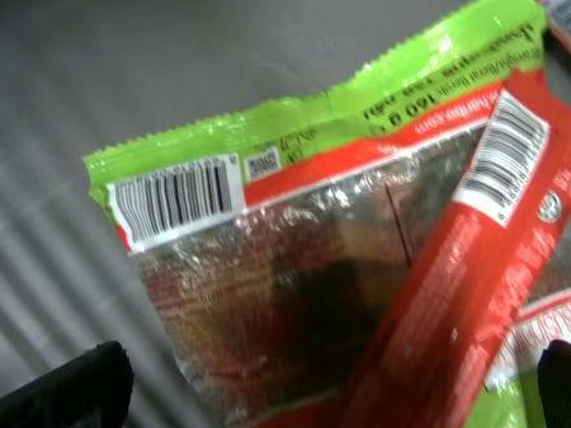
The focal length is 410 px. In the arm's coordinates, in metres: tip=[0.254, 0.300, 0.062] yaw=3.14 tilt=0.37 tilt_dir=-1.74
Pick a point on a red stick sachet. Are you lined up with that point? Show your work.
Red stick sachet: pixel (410, 390)
Spot straight below the gripper: (330, 342)
Gap right in the image: about 0.018 m
Gap up in the image: about -0.006 m
Image right, in the arm's axes = (cos(yaw), sin(yaw)) = (cos(3.14), sin(3.14)) = (-1.000, 0.002)
Image up, in the arm's axes = (-sin(yaw), cos(yaw)) = (-0.002, -1.000)
Move = gap right * image right + gap up * image up = 0.018 * (-1.000, 0.002) + (-0.006) * (-0.002, -1.000) = (-0.018, 0.006) m
Target = tip + move = (0.254, 0.300) + (-0.018, 0.006) = (0.236, 0.306) m
Length of the move = sqrt((-0.018)^2 + 0.006^2) = 0.019 m
Lined up (within 0.02 m)? 0.019 < 0.02, so yes
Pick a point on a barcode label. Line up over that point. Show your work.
Barcode label: pixel (515, 135)
Spot straight below the gripper: (330, 342)
Gap right in the image: about 0.047 m
Gap up in the image: about 0.054 m
Image right, in the arm's axes = (cos(yaw), sin(yaw)) = (cos(3.14), sin(3.14)) = (-1.000, 0.002)
Image up, in the arm's axes = (-sin(yaw), cos(yaw)) = (-0.002, -1.000)
Move = gap right * image right + gap up * image up = 0.047 * (-1.000, 0.002) + 0.054 * (-0.002, -1.000) = (-0.047, -0.054) m
Target = tip + move = (0.254, 0.300) + (-0.047, -0.054) = (0.207, 0.246) m
Length of the move = sqrt((-0.047)^2 + (-0.054)^2) = 0.072 m
Lined up before moving (within 0.02 m)? 0.072 >= 0.02, so no
